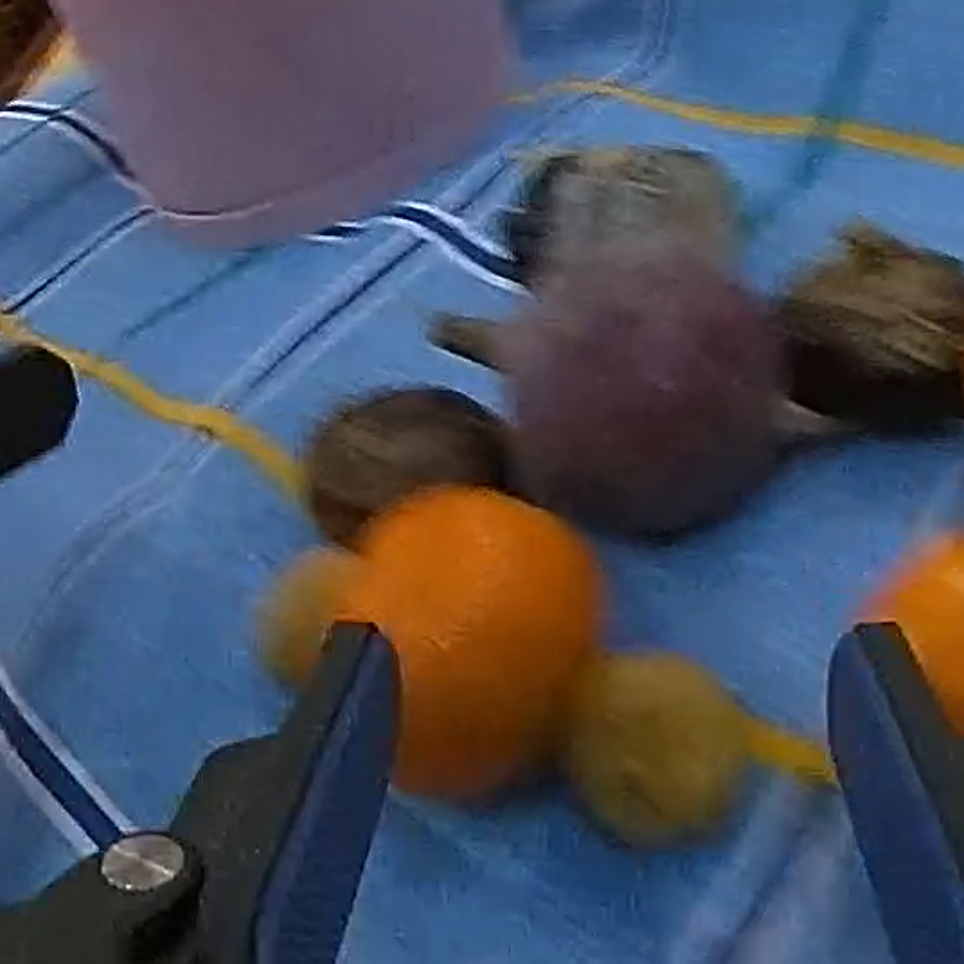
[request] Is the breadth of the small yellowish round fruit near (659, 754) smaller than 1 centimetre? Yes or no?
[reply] No.
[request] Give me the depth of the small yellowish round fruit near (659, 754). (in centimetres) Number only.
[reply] 14.3
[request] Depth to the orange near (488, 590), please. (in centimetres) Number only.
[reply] 14.5
